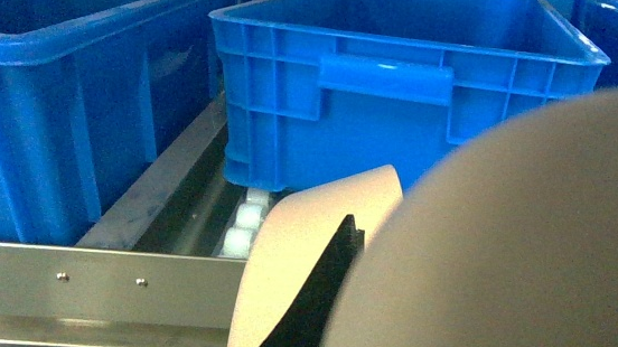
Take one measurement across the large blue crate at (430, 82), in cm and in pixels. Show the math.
True size ≈ 29.9 cm
Edges: (225, 86), (596, 80)
Size in the image = √((596 - 225)² + (86 - 80)²) = 371 px
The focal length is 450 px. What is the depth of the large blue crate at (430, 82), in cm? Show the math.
Distance from the camera = focal length · true size / size in the image = 450 · 29.9 / 371 = 36.3 cm
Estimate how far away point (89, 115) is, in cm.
33.1
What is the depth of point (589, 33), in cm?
68.9
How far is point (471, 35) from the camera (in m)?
0.73
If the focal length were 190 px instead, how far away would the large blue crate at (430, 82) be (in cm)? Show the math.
Distance from the camera = focal length · true size / size in the image = 190 · 29.9 / 371 = 15.3 cm
